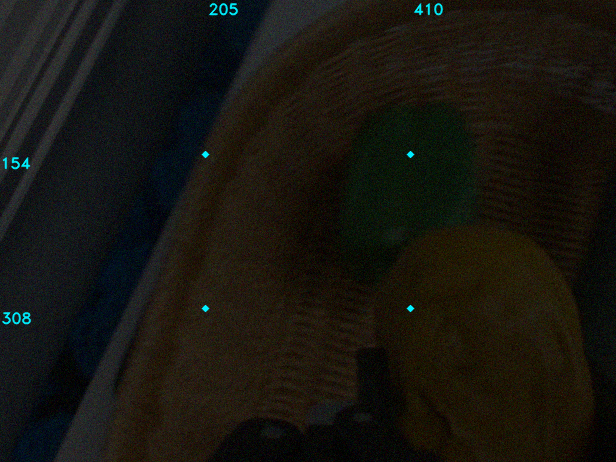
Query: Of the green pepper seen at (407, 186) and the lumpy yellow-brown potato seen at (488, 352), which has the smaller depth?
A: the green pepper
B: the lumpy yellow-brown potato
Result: B
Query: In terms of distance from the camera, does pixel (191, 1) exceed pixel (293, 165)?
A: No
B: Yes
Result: B
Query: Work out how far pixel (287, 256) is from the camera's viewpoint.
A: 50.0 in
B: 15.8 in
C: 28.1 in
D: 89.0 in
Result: B
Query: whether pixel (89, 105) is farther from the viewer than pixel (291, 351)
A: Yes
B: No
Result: A
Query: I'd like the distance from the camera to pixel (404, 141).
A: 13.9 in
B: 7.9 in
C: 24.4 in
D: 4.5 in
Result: A
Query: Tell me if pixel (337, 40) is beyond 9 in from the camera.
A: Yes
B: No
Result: A
